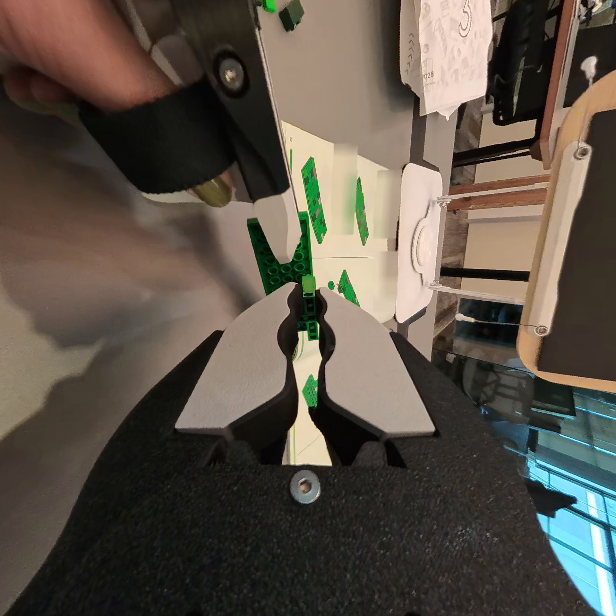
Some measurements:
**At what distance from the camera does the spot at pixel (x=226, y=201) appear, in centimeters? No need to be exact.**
10 centimeters from the camera.

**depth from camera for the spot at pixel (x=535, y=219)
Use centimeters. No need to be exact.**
Somewhere near 285 centimeters.

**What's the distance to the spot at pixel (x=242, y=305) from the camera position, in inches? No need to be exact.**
The depth is 7 inches.

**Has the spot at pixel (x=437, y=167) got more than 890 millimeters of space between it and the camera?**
no

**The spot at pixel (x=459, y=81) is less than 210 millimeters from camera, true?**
no

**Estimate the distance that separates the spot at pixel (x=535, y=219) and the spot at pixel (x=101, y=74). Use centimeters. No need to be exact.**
Around 389 centimeters.

